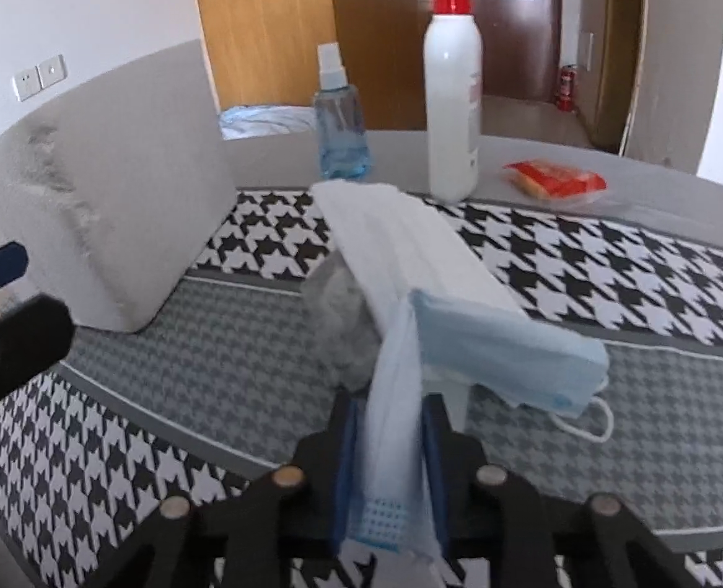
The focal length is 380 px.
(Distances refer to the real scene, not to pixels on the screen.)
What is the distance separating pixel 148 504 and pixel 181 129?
0.798 feet

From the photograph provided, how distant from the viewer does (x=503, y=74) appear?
9.761ft

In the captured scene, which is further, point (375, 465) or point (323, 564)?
point (323, 564)

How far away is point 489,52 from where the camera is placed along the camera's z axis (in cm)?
287.8

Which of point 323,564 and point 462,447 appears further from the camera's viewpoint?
point 323,564

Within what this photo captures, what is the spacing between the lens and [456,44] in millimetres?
208

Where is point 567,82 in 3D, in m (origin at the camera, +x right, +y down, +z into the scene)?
(1.788, -1.920, 2.631)

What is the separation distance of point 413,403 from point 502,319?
5.2 cm

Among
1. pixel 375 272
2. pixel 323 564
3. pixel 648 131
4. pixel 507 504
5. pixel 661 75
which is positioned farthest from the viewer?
pixel 648 131

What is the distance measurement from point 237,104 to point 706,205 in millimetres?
1620

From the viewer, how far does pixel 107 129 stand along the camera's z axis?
0.559ft

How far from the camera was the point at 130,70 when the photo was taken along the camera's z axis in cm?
17.5

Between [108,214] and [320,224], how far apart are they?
15.9 cm

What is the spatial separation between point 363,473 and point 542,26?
12.517 feet

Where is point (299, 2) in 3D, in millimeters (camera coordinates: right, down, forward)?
(-239, -1032, 1038)

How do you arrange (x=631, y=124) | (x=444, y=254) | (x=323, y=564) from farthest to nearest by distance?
(x=631, y=124), (x=444, y=254), (x=323, y=564)

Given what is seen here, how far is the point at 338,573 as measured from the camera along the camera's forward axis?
0.115 m

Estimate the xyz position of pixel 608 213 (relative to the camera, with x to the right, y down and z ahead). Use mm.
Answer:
(202, -69, 261)

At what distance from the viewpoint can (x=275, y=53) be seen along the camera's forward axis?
120.8 centimetres

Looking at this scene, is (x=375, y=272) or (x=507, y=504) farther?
(x=375, y=272)

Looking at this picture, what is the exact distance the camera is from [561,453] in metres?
0.136

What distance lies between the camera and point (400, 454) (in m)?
0.098

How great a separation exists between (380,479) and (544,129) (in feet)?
9.904
